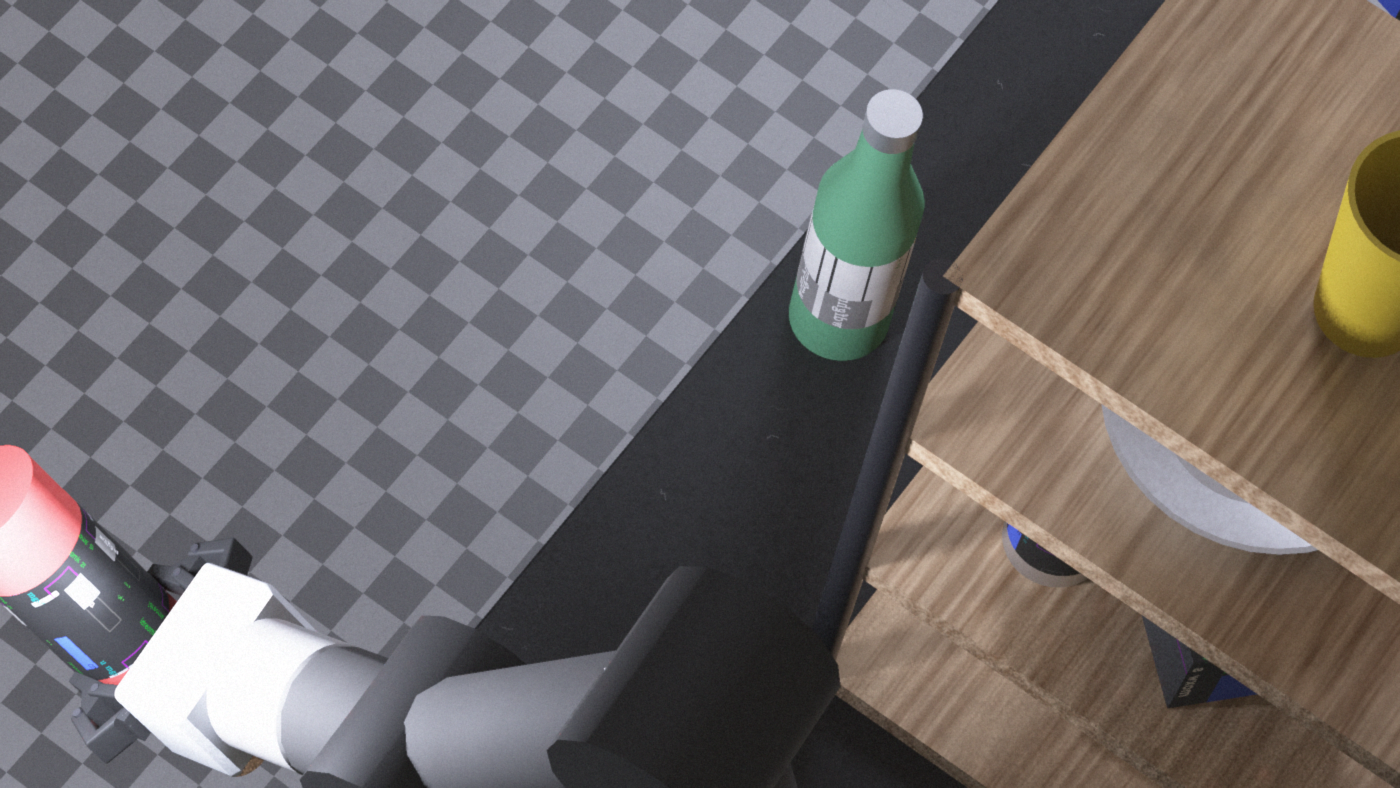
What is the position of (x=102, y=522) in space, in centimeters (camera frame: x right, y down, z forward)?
(-46.9, 10.1, 281.5)

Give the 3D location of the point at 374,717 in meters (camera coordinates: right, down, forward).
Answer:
(-0.144, 0.144, 1.591)

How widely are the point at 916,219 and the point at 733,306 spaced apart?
0.974 m

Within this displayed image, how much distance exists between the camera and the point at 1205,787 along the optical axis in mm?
1820

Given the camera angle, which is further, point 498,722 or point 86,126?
point 86,126

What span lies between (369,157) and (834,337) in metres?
0.986

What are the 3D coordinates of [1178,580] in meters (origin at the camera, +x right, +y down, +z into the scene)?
(0.227, 0.088, 1.701)

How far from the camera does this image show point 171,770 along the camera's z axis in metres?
2.729

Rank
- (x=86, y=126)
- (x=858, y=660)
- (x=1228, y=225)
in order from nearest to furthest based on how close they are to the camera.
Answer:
1. (x=1228, y=225)
2. (x=858, y=660)
3. (x=86, y=126)

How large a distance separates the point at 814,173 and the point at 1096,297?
1437 millimetres

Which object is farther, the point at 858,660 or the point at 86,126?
the point at 86,126

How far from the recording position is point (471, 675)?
1.574m

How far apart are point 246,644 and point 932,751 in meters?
0.463

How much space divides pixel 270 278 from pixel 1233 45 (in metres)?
1.404

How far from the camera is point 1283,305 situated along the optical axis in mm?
1596

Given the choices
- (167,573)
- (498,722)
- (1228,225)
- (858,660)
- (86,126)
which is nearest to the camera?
(498,722)

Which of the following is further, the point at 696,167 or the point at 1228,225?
the point at 696,167

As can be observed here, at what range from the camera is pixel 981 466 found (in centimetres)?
171.8

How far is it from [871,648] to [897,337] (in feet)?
0.680

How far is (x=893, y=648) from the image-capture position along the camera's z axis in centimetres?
200.5

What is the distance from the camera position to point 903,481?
2.070 meters

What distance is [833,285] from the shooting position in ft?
6.649

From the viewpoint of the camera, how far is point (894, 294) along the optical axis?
2052 mm
